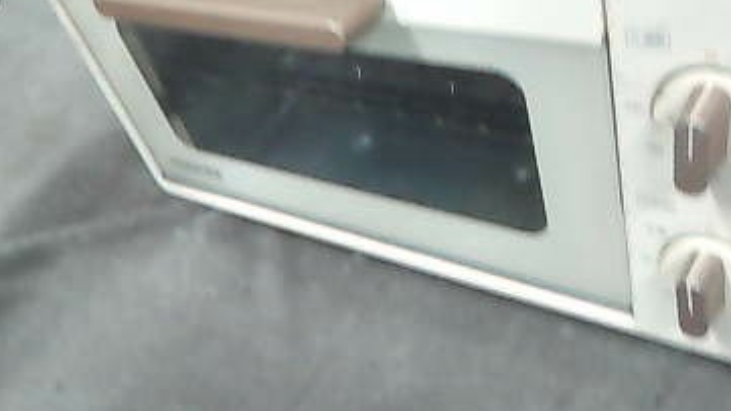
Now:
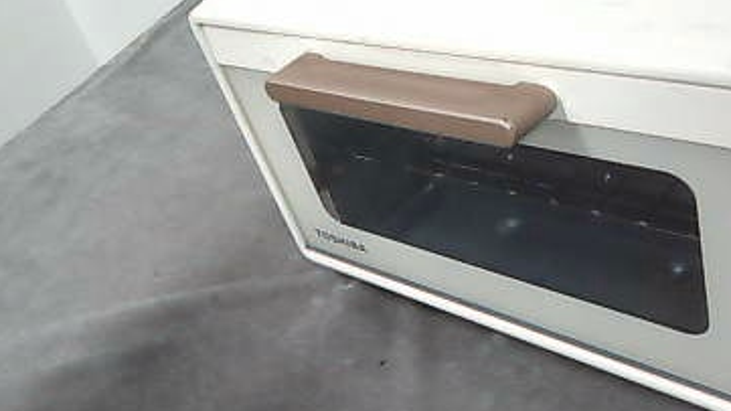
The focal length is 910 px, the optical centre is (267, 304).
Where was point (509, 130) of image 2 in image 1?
[339, 34]
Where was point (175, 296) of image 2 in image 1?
[32, 240]
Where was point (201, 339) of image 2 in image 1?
[62, 281]
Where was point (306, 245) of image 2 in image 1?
[162, 176]
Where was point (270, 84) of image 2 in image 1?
[100, 0]
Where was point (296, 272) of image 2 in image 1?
[155, 205]
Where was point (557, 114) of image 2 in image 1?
[388, 16]
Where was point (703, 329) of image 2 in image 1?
[542, 226]
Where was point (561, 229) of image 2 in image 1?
[406, 139]
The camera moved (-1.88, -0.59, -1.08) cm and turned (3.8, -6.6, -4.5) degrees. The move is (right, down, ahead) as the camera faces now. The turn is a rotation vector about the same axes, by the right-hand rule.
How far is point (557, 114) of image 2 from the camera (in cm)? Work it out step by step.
Match in image 1: (388, 16)
Lens distortion: small
Without the rotation = (388, 16) rotated by (-3.8, 6.6, 4.5) degrees = (514, 90)
Shift in x = 514 - 557 = -43 px
Pixels from centre = 514 - 267 = 247 px
Depth = (focal length * move right - pixels from centre * move ahead) / shift = (910 * (-1.88) - 247 * (-1.08)) / (-43) = (-1710.8 - (-266.76)) / (-43) = -1444.04 / (-43) = 33.6 cm
